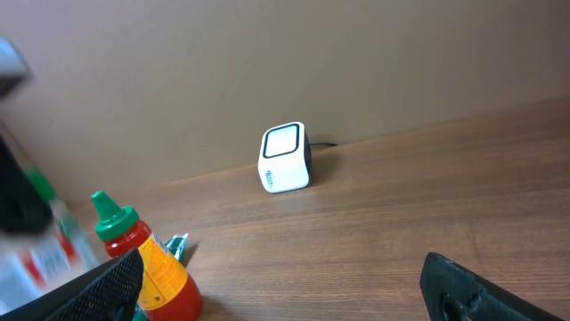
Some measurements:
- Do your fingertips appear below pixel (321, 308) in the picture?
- No.
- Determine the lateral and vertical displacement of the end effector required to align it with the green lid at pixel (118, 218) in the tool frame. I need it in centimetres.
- Move 16.4 cm left and 10.0 cm down.
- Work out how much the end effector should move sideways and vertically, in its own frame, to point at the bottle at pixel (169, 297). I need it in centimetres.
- Shift 12.2 cm left and 19.2 cm down.
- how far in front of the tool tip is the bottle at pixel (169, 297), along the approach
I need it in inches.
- Approximately 5.8 in.
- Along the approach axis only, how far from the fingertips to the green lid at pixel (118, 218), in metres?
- About 0.162 m along the axis.
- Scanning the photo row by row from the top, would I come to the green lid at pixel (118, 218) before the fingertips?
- Yes.
